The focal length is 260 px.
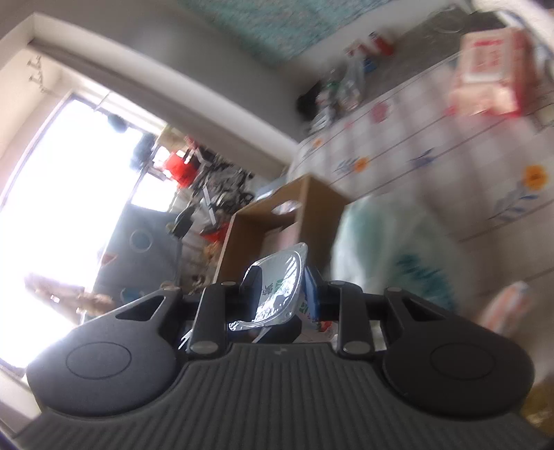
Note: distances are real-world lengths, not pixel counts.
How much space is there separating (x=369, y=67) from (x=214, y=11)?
119.3 cm

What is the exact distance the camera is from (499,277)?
213 mm

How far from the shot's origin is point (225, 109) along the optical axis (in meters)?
1.675

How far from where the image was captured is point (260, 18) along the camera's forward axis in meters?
1.414

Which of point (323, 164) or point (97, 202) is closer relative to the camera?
point (323, 164)

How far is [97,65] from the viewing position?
1.377 meters

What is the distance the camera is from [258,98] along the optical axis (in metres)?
1.767

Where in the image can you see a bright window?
[69, 207]

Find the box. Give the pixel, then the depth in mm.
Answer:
[273,221], 606 mm

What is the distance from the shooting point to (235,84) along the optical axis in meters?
1.685

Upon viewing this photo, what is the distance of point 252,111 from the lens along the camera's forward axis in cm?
171.4

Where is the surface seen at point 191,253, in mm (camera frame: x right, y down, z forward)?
(-1078, 446, 2872)

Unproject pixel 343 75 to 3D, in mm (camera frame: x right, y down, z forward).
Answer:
(441, -1028, 1663)

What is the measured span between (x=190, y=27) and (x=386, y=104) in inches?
75.40

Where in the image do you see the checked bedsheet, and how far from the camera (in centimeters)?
(432, 152), 36.5 centimeters

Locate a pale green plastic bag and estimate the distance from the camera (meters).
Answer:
[391, 249], 0.263 meters

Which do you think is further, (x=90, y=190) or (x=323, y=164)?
(x=90, y=190)

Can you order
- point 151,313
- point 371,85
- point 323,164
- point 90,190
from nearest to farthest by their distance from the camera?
point 151,313
point 323,164
point 371,85
point 90,190

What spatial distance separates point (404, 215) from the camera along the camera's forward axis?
297 mm

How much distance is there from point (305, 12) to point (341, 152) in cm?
139.0

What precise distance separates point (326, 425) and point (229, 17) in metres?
2.081
